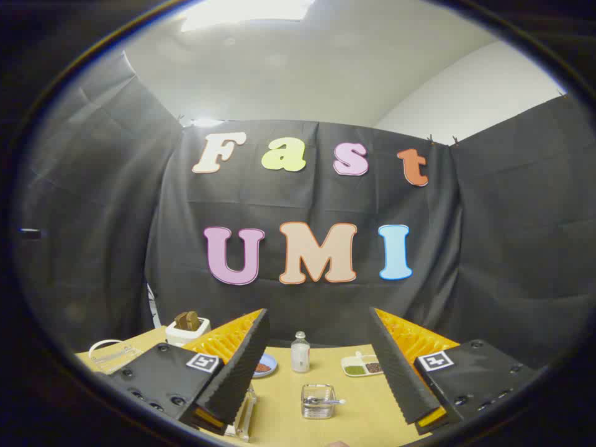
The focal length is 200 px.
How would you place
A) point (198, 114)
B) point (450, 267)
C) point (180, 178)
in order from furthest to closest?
point (198, 114)
point (180, 178)
point (450, 267)

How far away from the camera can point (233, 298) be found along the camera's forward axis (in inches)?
34.56

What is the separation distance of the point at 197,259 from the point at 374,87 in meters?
2.53

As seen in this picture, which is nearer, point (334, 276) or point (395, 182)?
point (334, 276)

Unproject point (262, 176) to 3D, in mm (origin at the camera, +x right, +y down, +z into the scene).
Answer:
(-190, -288, 1045)

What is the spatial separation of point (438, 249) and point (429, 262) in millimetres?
105

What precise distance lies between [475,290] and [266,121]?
5.496 feet

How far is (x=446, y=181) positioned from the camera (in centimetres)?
100.7

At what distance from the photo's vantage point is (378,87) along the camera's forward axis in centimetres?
169.8

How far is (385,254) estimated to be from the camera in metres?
0.91

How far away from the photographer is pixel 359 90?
178.1cm

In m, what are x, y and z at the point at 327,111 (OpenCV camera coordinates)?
(0.313, -1.592, 2.136)

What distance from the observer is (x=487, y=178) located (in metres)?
0.72

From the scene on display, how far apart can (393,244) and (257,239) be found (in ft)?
2.17

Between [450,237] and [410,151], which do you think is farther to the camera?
[410,151]

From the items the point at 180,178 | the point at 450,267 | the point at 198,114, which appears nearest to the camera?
the point at 450,267

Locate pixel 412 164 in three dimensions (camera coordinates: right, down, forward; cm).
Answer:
(69.3, -42.8, 106.6)

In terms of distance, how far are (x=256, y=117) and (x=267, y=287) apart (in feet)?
7.36

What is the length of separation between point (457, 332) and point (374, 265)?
0.68m

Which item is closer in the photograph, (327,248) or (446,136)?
(327,248)

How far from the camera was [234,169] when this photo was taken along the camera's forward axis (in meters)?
1.06

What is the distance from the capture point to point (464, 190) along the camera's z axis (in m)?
0.92

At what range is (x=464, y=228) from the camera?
880mm
